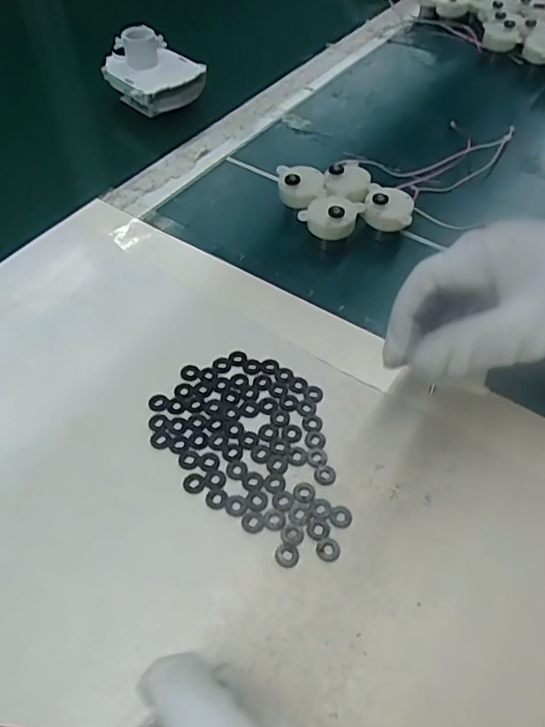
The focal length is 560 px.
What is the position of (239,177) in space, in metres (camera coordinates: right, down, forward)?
(-0.026, -0.144, 0.437)

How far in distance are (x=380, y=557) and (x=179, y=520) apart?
0.311 feet

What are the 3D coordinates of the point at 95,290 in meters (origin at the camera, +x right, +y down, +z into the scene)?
(-0.113, -0.046, 0.359)

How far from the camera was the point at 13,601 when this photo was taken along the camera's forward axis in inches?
9.48

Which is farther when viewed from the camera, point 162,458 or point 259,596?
point 162,458

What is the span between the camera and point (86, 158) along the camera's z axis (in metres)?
0.924

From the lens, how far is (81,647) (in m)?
0.234

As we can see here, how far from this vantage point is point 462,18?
57.4cm

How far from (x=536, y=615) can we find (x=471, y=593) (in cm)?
2.6

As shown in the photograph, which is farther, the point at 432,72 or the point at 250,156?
the point at 432,72

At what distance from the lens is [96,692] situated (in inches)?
8.80

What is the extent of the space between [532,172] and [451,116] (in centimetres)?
9.2

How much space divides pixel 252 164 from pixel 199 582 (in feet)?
1.045

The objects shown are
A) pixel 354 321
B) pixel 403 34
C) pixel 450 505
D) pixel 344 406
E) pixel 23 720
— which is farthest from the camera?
pixel 403 34

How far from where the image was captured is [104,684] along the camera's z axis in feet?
0.739

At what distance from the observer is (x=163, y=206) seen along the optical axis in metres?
0.411

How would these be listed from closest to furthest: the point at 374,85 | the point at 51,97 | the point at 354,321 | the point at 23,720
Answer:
1. the point at 23,720
2. the point at 354,321
3. the point at 374,85
4. the point at 51,97

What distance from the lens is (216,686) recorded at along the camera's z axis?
18.7 cm

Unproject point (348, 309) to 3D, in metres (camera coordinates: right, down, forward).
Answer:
(0.048, -0.034, 0.351)

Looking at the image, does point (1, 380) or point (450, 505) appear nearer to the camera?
point (450, 505)

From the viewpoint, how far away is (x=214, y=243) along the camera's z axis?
15.25 inches

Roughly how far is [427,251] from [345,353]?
114 mm

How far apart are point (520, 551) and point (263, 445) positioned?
0.424 ft
